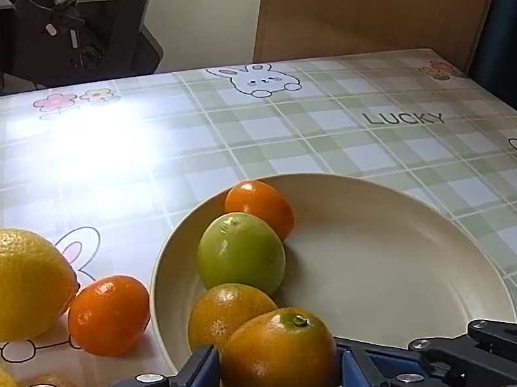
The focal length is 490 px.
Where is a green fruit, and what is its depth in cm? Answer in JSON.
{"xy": [238, 249], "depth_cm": 23.8}
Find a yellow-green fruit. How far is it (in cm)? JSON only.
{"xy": [12, 288], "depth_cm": 20.1}
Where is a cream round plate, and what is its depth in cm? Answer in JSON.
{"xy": [377, 261], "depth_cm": 30.1}
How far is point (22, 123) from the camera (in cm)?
37.8
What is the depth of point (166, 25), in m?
1.236
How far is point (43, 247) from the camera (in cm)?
21.8
